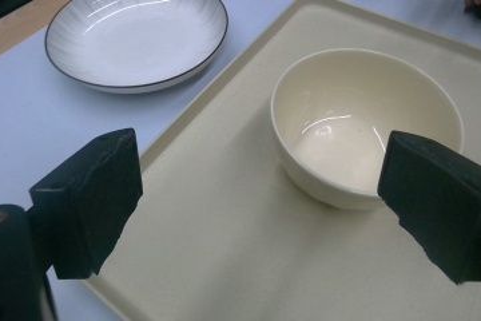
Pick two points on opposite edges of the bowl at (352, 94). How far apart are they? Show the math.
Actual span ~ 12.1 cm
Opposite edges: (286, 169), (425, 74)
Span in pixels = sqrt((425 - 286)**2 + (169 - 74)**2) = 168 px
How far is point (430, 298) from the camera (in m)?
0.188
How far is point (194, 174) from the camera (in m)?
0.235
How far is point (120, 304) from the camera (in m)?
0.183
